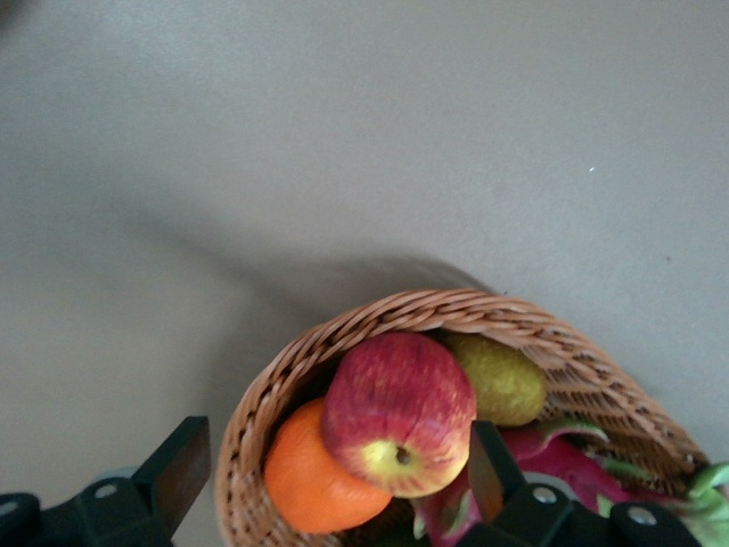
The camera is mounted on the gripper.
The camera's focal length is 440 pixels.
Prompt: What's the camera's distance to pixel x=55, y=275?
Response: Approximately 26.8 cm

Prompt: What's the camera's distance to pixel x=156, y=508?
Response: Approximately 11.4 cm

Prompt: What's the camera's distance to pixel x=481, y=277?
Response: Approximately 28.5 cm

